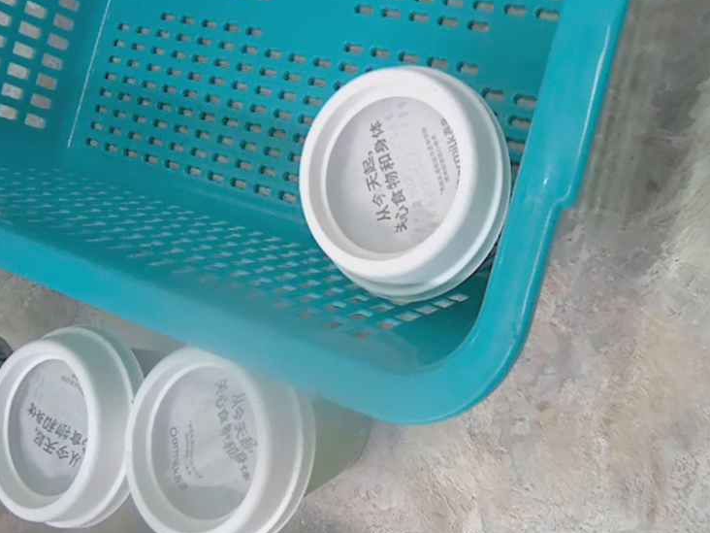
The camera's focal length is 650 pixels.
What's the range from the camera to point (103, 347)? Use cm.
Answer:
Roughly 28.6 centimeters
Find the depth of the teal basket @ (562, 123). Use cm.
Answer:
Roughly 15.8 centimeters
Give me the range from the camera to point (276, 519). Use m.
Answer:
Roughly 0.240 meters
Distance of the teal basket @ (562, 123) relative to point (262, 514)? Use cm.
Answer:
Roughly 15.9 centimeters
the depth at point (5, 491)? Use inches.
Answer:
Roughly 11.6 inches
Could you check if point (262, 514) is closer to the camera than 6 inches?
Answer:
No
